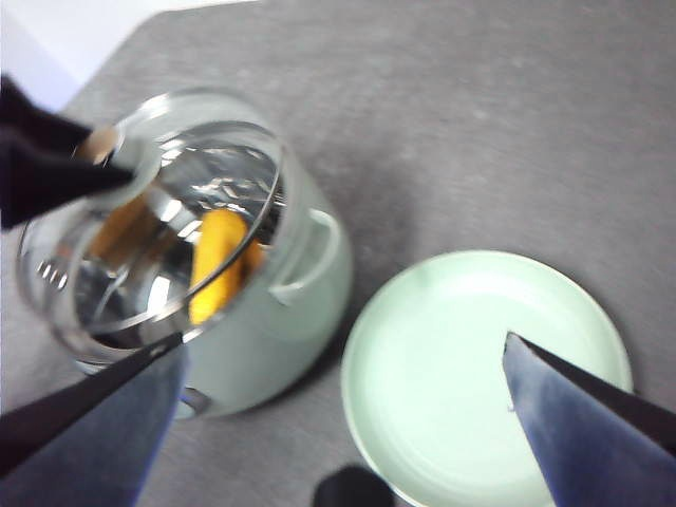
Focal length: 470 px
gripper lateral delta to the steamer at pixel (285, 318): 0.045 m to the left
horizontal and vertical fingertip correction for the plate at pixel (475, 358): 0.102 m to the right, 0.140 m down
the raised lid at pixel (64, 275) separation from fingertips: 0.365 m
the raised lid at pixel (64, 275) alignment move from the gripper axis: 0.239 m to the left, 0.094 m down
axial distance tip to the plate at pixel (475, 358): 0.202 m
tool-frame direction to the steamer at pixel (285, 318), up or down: down
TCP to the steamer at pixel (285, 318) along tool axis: 0.198 m
